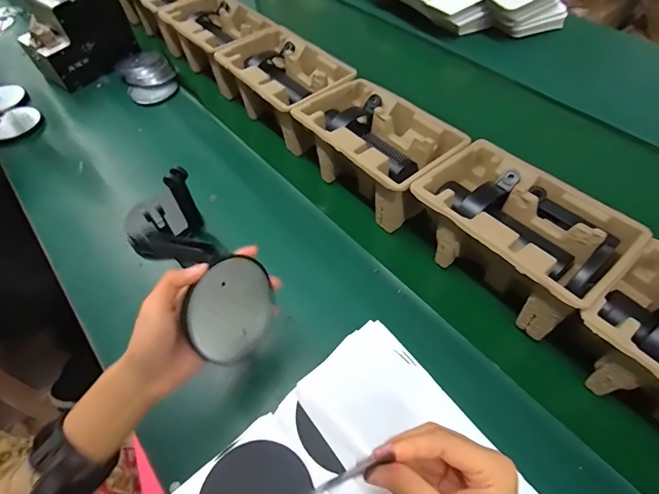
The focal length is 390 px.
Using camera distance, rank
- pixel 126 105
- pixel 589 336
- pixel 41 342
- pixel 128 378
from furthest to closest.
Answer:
pixel 41 342 > pixel 126 105 > pixel 589 336 > pixel 128 378

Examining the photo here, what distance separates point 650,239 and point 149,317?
0.500m

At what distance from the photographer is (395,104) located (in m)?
0.580

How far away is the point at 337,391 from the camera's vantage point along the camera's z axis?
0.359m

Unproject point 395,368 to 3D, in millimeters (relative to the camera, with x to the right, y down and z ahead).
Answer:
(63, 116, 371)

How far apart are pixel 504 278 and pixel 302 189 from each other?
1.214ft

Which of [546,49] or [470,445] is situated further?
[546,49]

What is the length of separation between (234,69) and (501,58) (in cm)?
63.1

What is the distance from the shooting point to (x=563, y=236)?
1.458 ft

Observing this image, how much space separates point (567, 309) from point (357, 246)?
0.262 m

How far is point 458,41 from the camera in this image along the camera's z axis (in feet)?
2.935

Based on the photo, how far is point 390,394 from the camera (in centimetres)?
35.3

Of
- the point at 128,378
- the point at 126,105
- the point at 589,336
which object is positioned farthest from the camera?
the point at 126,105

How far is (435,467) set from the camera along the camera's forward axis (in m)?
0.268

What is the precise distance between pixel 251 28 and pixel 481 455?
0.776 m

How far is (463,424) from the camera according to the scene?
338 mm

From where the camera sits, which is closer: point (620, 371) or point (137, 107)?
point (620, 371)

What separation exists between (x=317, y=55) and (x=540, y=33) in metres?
0.565

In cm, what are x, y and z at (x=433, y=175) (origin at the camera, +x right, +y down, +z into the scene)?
(13.0, -8.9, 48.5)

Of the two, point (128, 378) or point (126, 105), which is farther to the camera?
point (126, 105)

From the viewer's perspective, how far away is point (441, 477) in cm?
26.5

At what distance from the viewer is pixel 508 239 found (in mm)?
419

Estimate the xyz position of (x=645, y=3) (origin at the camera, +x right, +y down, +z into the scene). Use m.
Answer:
(1.291, -0.996, 1.585)
